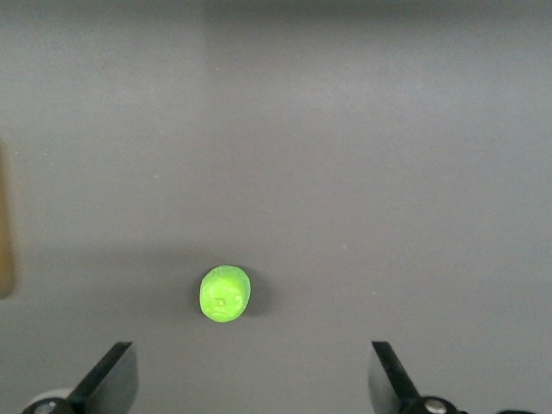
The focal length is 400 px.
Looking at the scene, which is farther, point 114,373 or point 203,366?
point 203,366

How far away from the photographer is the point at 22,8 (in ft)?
1.75

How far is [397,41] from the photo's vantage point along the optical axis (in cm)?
53.8

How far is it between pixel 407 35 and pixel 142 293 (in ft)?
1.75

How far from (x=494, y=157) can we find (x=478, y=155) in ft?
0.08

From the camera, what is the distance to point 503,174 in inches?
22.34

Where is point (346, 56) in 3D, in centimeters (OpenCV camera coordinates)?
(9.6, -20.5, 54.2)

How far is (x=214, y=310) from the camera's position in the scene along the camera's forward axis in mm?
540

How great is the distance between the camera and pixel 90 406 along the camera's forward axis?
11.4 cm

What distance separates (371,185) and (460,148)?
0.13m

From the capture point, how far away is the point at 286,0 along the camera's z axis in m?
0.53

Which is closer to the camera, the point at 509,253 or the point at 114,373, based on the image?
the point at 114,373

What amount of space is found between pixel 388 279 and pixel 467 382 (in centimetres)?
22.2

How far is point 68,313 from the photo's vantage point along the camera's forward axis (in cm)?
60.9

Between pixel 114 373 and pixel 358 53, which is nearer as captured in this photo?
pixel 114 373

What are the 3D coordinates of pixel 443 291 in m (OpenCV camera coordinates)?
(0.254, 0.128, 0.598)

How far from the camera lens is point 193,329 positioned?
612 millimetres

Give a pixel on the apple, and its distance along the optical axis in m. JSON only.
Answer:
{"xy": [224, 293], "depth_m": 0.534}
